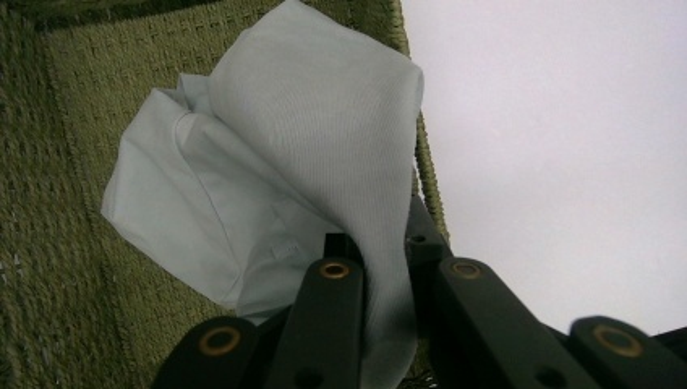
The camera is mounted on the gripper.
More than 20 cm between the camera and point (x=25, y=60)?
yep
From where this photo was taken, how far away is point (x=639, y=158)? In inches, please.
13.1 in
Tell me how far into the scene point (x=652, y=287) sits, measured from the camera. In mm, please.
339 mm
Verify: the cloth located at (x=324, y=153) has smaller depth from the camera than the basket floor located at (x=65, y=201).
yep
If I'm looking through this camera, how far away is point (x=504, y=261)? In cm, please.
32.5 cm
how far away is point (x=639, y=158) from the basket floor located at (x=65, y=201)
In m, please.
0.496 m
